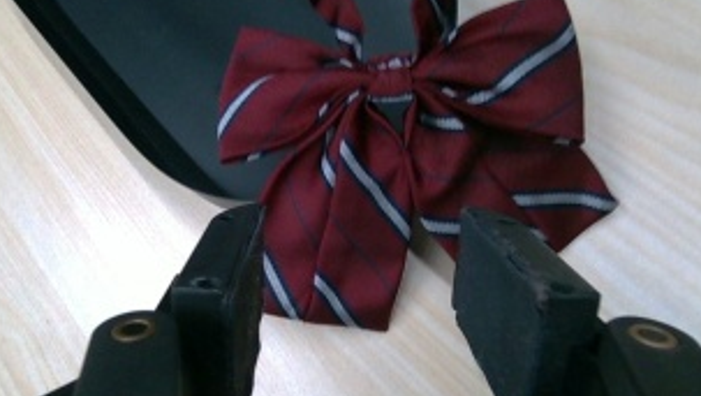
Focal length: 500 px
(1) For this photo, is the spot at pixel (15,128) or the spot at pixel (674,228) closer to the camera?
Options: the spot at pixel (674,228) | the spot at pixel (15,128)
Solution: the spot at pixel (674,228)
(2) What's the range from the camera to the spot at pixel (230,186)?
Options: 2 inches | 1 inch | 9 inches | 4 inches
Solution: 9 inches
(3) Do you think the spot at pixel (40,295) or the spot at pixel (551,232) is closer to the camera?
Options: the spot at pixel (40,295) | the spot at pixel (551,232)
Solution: the spot at pixel (551,232)
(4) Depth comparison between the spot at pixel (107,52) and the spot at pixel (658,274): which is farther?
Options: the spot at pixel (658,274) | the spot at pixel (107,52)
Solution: the spot at pixel (107,52)
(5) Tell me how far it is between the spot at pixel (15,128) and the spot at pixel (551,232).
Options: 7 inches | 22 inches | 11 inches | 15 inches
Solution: 11 inches
